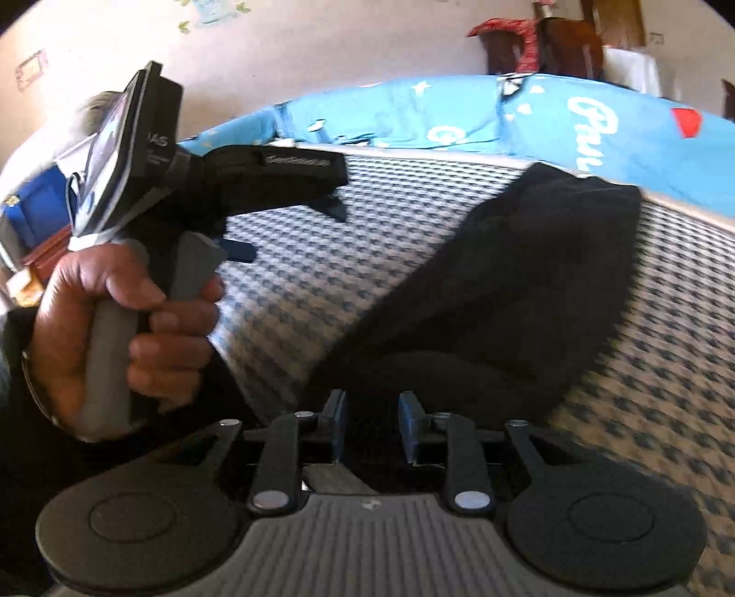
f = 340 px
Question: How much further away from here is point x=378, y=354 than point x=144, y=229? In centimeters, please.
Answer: 10 cm

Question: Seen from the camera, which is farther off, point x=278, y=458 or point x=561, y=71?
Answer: point x=561, y=71

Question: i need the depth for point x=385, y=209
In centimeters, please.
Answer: 47 cm

